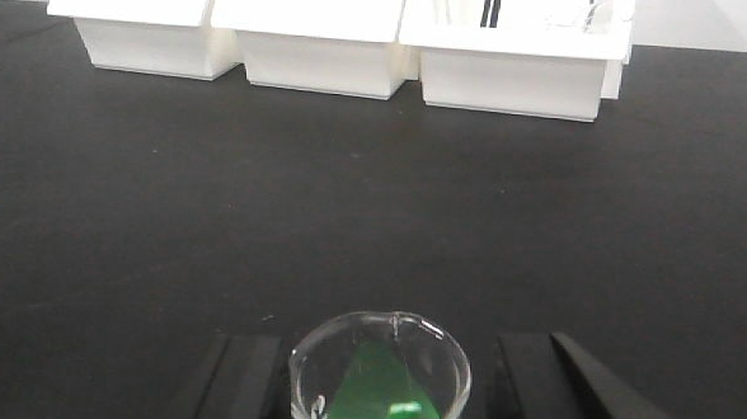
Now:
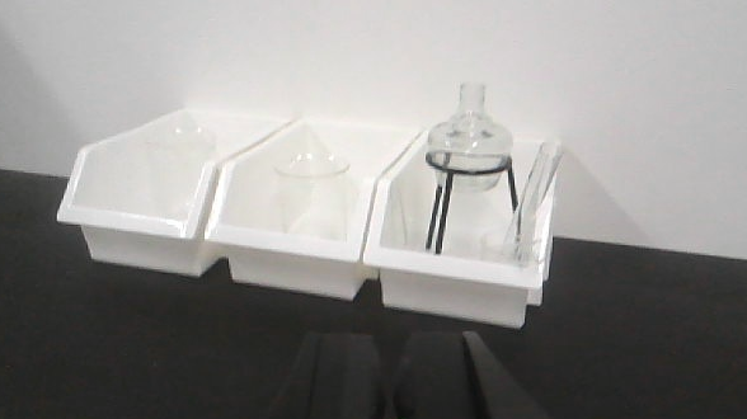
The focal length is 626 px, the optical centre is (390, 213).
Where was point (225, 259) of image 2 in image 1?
[241, 63]
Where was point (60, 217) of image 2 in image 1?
[50, 11]
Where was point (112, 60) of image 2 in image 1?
out of view
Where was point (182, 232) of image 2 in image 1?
[185, 18]
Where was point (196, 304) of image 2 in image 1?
[206, 104]
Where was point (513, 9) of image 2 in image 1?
out of view
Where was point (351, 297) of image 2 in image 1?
[386, 96]
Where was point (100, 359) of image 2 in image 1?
[93, 149]
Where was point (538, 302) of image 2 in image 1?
[614, 96]
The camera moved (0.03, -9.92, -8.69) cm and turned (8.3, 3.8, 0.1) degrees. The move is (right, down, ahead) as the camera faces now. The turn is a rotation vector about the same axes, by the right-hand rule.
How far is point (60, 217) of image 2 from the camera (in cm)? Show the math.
Same point in image 1: (50, 11)
Lens distortion: small
Without the rotation = (50, 11) rotated by (-8.3, -3.8, -0.1) degrees = (7, 102)
Disparity in y = 102 - 217 = -115 px
Pixels from centre = 102 - 213 = -111 px
Depth = (focal length * move down - pixels from centre * move ahead) / disparity = (626 * (-9.92) - (-111) * (-8.69)) / (-115) = (-6209.92 - 964.59) / (-115) = -7174.51 / (-115) = 62.4 cm
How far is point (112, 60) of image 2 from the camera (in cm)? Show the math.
Same point in image 1: out of view, so can't triangulate
Estimated depth ≈ 80.9 cm
